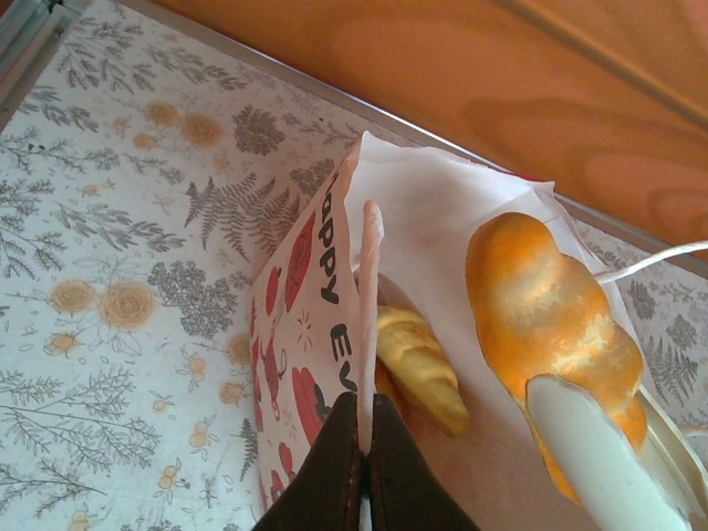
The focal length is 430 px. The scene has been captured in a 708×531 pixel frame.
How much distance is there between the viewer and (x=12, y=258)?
1.120 ft

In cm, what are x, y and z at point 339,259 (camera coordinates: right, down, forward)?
(-0.6, -0.2, 16.8)

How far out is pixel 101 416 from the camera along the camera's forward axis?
1.088 feet

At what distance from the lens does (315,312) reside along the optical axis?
0.190 meters

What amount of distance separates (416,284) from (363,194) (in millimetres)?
140

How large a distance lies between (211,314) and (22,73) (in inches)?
11.38

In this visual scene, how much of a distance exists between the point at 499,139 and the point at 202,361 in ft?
1.582

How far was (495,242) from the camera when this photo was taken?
0.515ft

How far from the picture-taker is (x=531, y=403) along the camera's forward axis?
0.157 metres

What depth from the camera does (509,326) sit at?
0.507 ft

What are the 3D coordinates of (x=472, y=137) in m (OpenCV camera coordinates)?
(0.167, -0.179, 0.607)

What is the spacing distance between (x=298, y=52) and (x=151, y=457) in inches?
18.25

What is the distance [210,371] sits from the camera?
0.375m

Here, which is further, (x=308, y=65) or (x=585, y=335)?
(x=308, y=65)

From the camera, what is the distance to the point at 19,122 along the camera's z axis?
14.83 inches

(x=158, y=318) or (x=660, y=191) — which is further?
(x=660, y=191)
